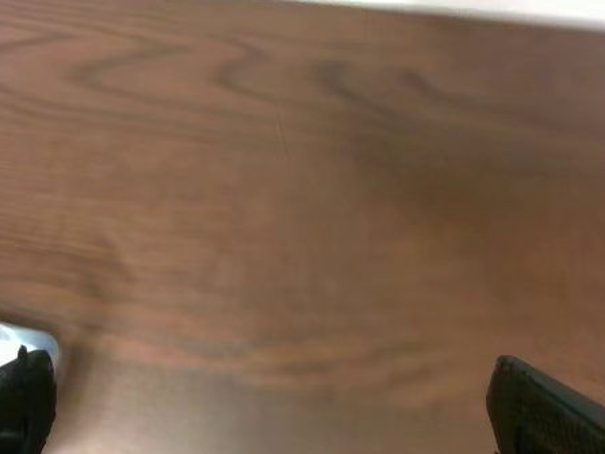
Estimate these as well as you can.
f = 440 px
<question>Please tell me whether point (x=210, y=45) or point (x=226, y=395) is farther from the camera. Answer in a sentence.</question>
<answer>Point (x=210, y=45) is further.</answer>
<question>Next: depth of point (x=413, y=117) minus depth of point (x=579, y=411). Answer in metres. Tell me briefly.</question>
<answer>Approximately 0.319 metres.</answer>
<question>Estimate the distance that separates point (x=202, y=195) and point (x=370, y=157). Answer in metres. Answer in a sentence.</question>
<answer>It's about 0.147 metres.</answer>
<question>I'm checking: point (x=297, y=378) further than 0.73 metres from the camera?</question>
<answer>No</answer>
<question>What's the straight distance from point (x=226, y=395) over to point (x=297, y=378)? Answer in metres. Tell me briefly.</question>
<answer>Best guess: 0.054 metres.</answer>
<question>distance point (x=210, y=45) and point (x=413, y=117)
Answer in metres. Answer in a sentence.</question>
<answer>I get 0.198 metres.</answer>
